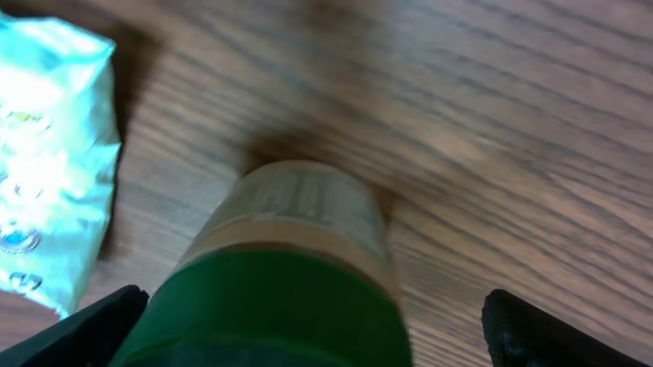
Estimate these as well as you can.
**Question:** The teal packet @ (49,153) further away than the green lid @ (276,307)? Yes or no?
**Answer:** Yes.

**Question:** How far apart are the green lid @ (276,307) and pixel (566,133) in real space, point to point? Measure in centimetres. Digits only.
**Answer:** 12.1

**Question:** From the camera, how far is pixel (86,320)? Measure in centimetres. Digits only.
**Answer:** 7.1

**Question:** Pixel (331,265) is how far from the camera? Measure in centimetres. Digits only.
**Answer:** 6.9

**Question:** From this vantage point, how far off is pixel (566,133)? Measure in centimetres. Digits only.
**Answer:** 12.0

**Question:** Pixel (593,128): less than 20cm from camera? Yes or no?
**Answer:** Yes.

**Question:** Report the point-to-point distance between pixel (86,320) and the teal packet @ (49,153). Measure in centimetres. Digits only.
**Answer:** 6.4

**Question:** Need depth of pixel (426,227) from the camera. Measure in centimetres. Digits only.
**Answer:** 13.8

